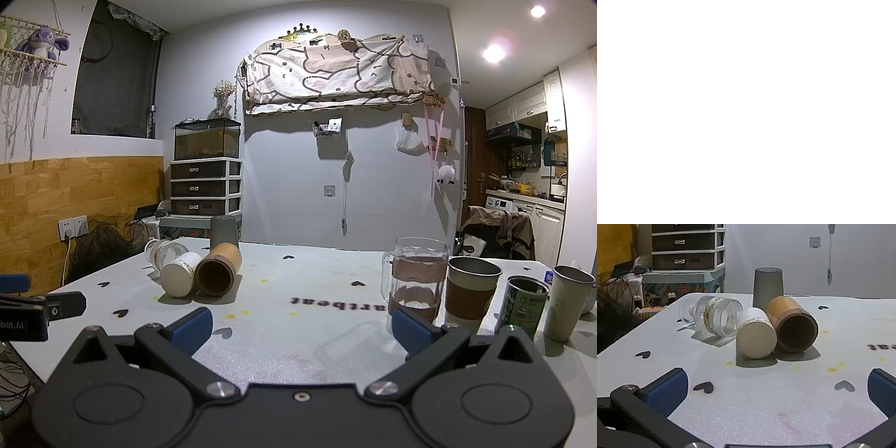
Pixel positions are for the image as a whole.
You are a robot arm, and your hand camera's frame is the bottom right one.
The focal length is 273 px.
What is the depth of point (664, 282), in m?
1.12
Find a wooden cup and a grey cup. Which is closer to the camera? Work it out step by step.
Wooden cup: pixel (792, 324), depth ≈ 47.4 cm
Grey cup: pixel (767, 283), depth ≈ 56.6 cm
Comparison: 47.4 < 56.6
Closer: wooden cup
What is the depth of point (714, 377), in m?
0.37
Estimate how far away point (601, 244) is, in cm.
106.0
